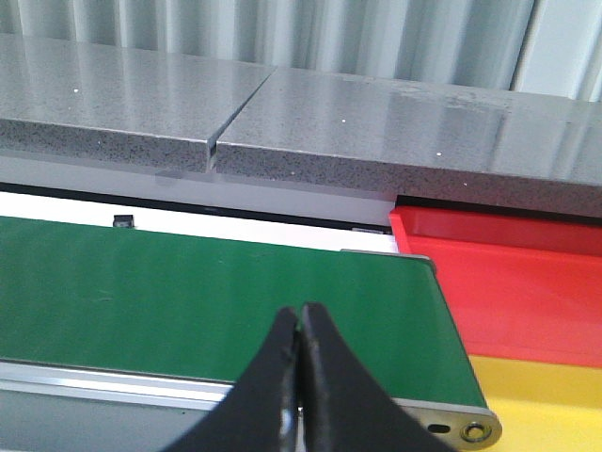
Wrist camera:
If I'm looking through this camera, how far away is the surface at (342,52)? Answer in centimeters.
about 110 cm
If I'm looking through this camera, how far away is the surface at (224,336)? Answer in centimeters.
about 28 cm
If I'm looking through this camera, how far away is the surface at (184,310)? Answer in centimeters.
about 30 cm
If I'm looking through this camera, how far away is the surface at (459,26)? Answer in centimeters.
about 104 cm
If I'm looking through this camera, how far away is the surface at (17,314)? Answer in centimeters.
about 28 cm
